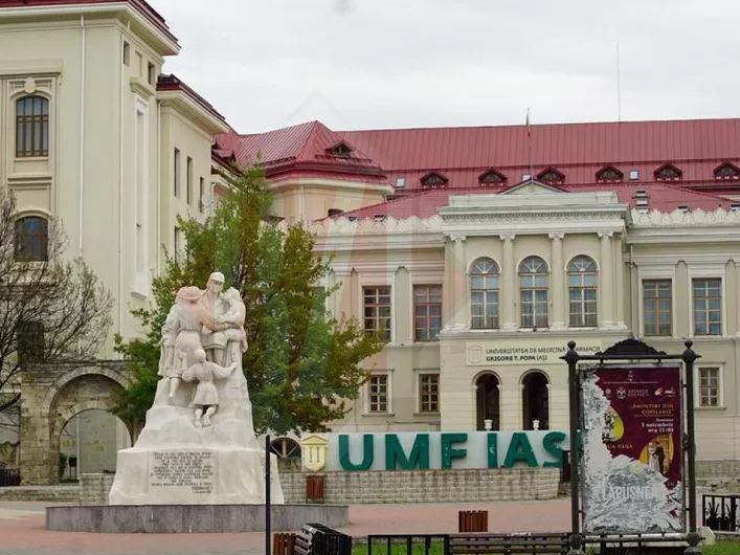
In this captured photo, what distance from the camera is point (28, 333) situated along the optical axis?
66.6m

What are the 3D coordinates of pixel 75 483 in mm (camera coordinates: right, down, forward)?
(-9362, 6549, 59825)

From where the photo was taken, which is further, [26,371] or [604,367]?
[26,371]

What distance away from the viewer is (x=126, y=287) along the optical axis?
2921 inches

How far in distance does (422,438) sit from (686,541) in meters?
34.2

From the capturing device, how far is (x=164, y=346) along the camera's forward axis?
35618 mm

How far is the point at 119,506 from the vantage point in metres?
34.4

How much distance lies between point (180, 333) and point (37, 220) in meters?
40.1

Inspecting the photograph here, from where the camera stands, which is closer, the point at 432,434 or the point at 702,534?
the point at 702,534

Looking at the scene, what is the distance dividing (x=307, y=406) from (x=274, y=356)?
224 centimetres

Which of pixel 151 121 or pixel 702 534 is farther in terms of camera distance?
pixel 151 121

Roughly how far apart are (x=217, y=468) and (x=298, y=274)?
2677 cm

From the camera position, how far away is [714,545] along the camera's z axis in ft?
88.4

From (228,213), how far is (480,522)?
31580 mm

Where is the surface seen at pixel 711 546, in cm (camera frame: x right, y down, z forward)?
(474, 373, 2633)

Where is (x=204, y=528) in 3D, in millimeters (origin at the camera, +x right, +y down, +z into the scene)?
(-2998, 4545, 34127)

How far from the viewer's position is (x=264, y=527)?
3441 centimetres

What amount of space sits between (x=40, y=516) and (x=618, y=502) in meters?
24.3

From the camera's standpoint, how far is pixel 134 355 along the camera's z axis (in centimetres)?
6024

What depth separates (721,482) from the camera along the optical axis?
55.0 m

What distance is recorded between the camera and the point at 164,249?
78.0 metres

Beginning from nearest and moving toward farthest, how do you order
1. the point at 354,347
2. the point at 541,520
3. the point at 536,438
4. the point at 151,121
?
the point at 541,520
the point at 536,438
the point at 354,347
the point at 151,121

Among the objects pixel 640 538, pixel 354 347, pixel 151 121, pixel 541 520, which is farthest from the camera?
pixel 151 121
